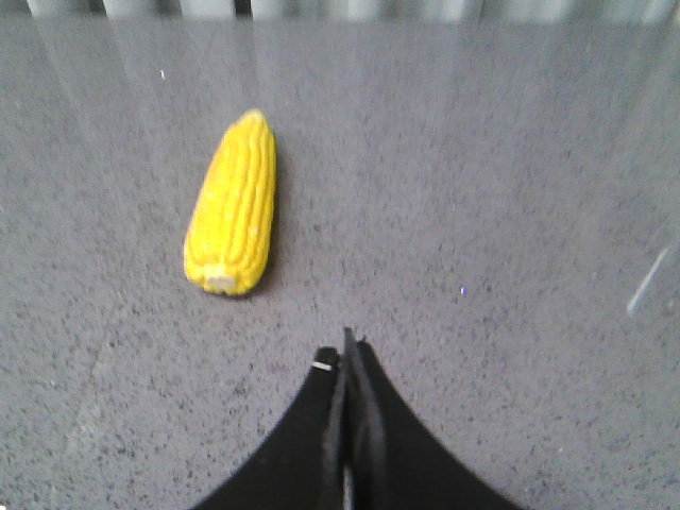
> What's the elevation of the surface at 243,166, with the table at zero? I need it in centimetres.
4.4 centimetres.
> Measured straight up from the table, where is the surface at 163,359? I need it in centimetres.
0.0 centimetres.
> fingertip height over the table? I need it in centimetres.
16.1 centimetres.
